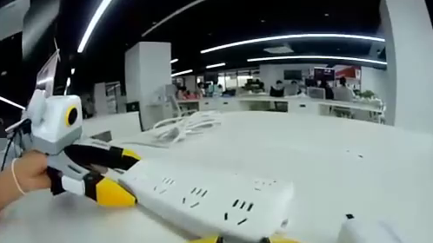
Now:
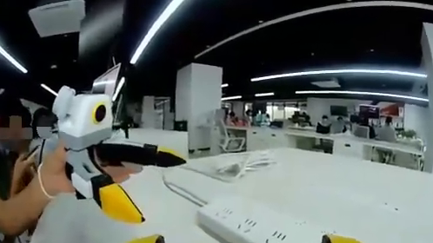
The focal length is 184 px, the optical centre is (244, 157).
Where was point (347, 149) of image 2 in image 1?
[302, 109]
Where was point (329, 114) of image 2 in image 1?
[282, 78]
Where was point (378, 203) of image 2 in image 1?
[338, 152]
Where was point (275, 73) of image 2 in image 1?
[224, 43]
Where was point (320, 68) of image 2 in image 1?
[271, 34]
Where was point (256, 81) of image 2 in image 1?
[205, 52]
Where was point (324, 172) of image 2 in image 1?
[274, 127]
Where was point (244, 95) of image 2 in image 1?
[195, 68]
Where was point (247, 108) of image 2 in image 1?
[199, 81]
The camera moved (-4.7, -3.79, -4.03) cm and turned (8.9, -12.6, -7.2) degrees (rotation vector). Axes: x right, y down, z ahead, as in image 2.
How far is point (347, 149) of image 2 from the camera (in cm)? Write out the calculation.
Same point in image 1: (302, 109)
Lens distortion: too large to triangulate
Depth ≈ 201.1 cm
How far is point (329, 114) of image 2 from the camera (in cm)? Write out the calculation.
Same point in image 1: (282, 78)
Lens distortion: too large to triangulate
Depth ≈ 469.9 cm
